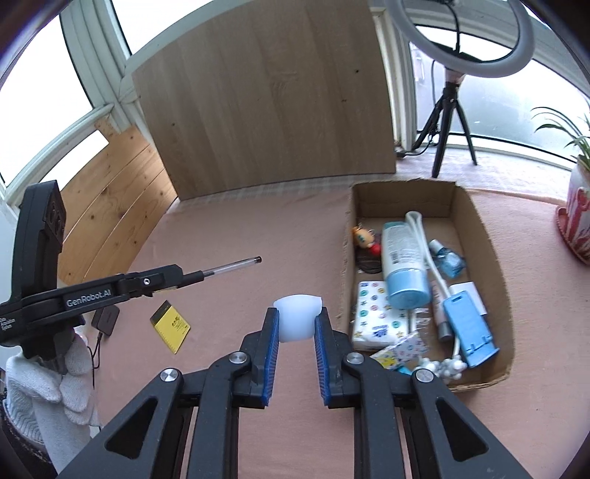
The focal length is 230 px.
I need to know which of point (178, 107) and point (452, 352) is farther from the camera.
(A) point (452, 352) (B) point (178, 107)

(B)

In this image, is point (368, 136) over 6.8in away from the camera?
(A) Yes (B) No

(A)

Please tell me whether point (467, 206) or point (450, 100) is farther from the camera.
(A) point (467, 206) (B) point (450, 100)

(B)

